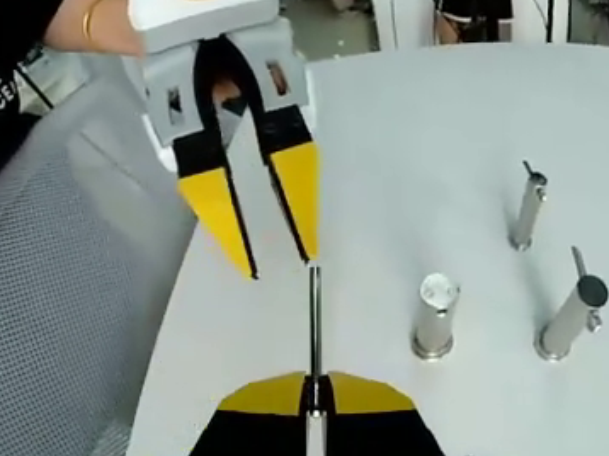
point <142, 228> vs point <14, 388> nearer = point <14, 388>
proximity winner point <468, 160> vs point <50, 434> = point <50, 434>
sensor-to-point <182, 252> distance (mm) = 348
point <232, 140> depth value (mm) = 421
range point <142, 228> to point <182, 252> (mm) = 50
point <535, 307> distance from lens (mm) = 198
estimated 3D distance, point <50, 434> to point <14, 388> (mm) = 50
